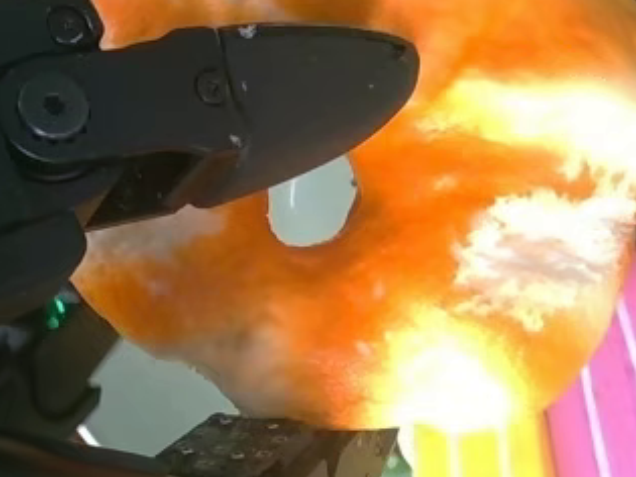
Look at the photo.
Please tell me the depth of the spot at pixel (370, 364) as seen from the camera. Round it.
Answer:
11 centimeters
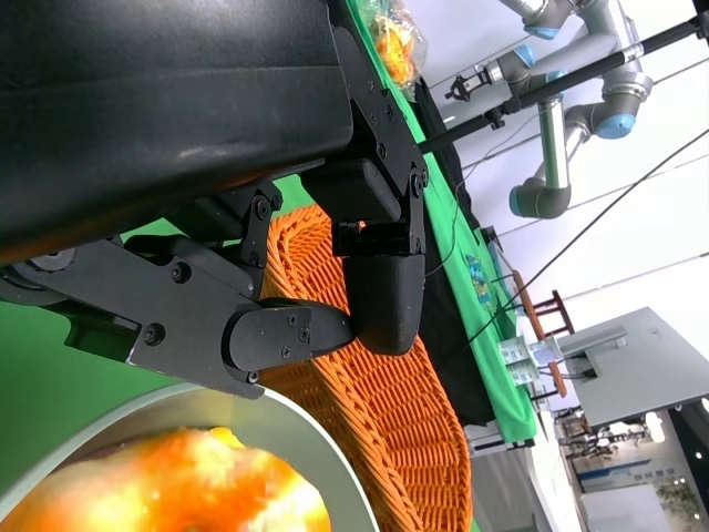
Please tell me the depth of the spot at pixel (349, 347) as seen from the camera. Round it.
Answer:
42 centimeters
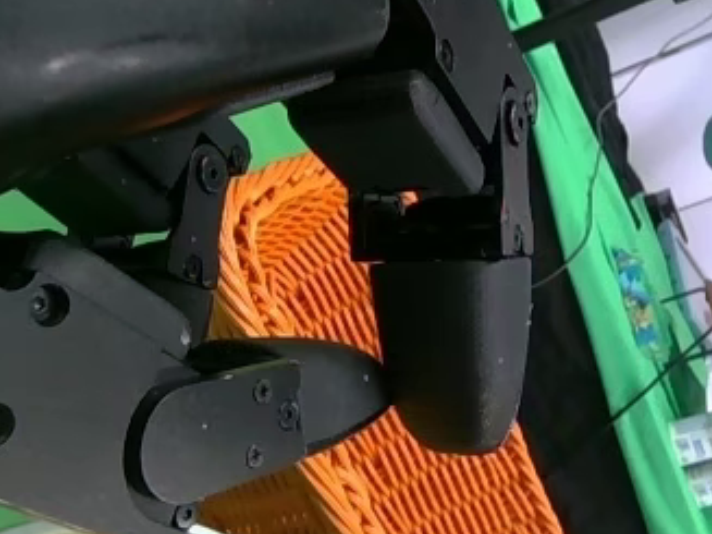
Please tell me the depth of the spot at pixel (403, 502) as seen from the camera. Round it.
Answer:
42 centimeters
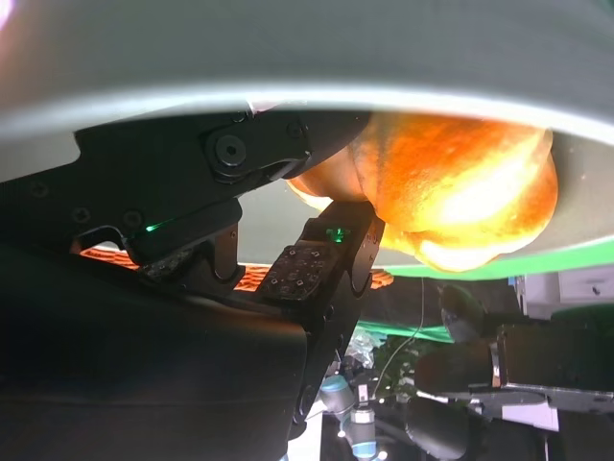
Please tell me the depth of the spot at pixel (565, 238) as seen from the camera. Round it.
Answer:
14 centimeters
